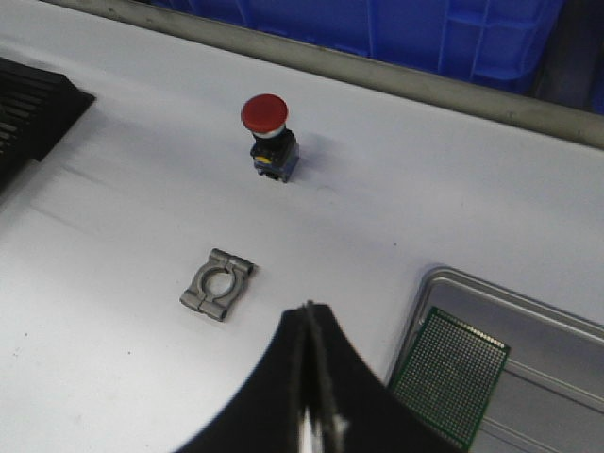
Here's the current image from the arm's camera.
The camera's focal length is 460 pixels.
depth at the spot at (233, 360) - 36 centimetres
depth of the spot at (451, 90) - 43 centimetres
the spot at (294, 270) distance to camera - 39 centimetres
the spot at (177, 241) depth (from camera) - 41 centimetres
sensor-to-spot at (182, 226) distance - 42 centimetres
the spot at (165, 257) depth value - 41 centimetres
